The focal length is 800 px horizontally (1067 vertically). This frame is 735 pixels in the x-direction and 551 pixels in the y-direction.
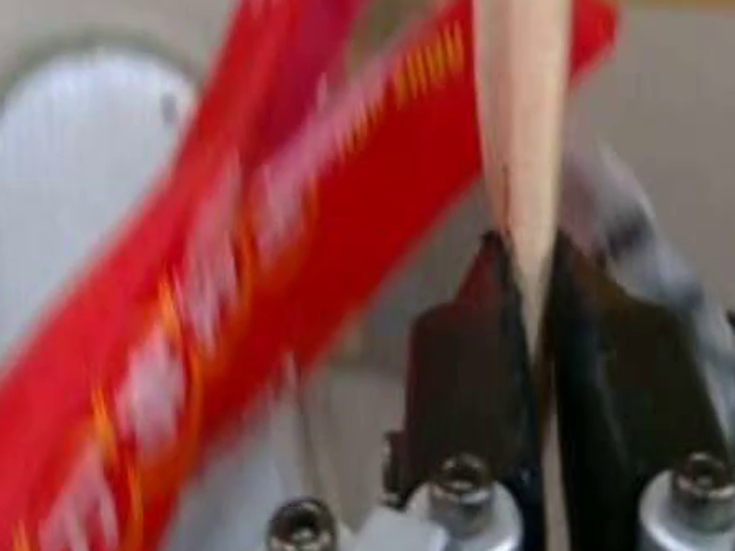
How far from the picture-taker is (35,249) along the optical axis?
0.156m

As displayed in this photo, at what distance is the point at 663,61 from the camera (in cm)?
88.9

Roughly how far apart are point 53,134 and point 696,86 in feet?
2.831

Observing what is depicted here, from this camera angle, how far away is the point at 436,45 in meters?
0.159

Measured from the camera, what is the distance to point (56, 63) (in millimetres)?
168

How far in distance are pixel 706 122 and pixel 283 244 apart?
87.6 cm

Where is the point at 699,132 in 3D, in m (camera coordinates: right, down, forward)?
(0.388, -0.127, 0.905)

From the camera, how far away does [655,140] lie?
3.005ft

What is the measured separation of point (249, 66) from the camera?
0.130 m

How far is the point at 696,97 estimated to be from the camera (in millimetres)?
895

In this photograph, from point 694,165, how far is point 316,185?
2.863ft

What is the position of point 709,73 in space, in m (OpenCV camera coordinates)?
(0.391, -0.176, 0.884)

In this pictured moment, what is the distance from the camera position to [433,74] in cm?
15.8

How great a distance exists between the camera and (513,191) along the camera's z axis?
0.129 m

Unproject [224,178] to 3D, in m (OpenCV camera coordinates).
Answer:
(-0.021, -0.011, 0.123)
